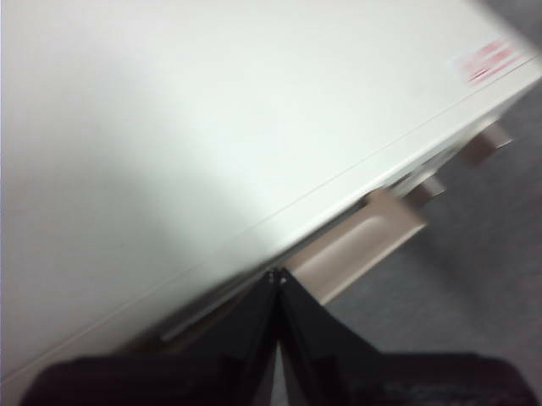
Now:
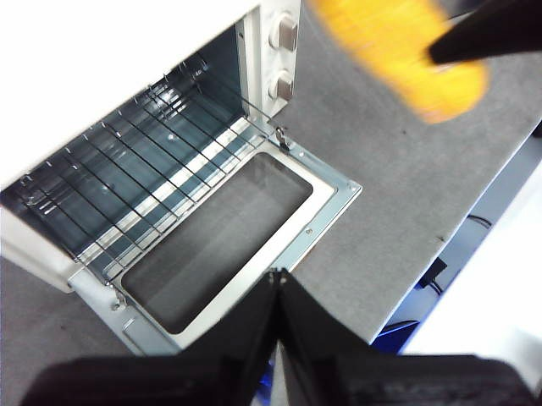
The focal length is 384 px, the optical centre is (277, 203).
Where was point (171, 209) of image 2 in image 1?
hidden
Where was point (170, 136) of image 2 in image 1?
hidden
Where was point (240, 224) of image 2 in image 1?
hidden
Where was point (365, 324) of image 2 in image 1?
out of view
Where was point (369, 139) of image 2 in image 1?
[491, 274]
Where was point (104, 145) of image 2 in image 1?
hidden
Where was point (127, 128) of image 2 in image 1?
hidden
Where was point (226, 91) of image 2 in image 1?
hidden
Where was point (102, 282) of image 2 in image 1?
out of view
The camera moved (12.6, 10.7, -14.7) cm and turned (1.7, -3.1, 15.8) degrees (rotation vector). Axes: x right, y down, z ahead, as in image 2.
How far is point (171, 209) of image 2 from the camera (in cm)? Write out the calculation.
In image 1: hidden, so can't triangulate
Depth by eye ≈ 44.9 cm
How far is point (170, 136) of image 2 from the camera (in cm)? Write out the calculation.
In image 1: hidden, so can't triangulate
Depth by eye ≈ 49.9 cm
